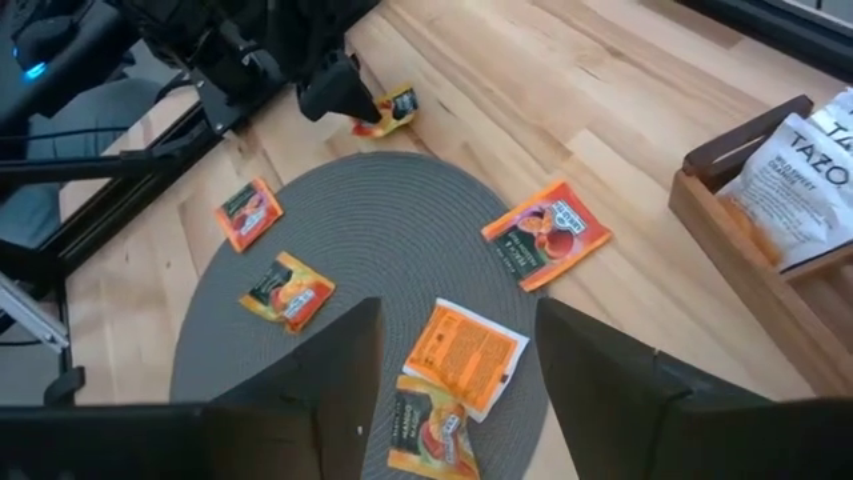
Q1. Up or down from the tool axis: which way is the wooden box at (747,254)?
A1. Shift down.

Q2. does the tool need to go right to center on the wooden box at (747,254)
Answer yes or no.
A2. yes

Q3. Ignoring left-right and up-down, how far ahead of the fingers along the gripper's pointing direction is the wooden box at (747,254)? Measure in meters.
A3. It's 0.123 meters.

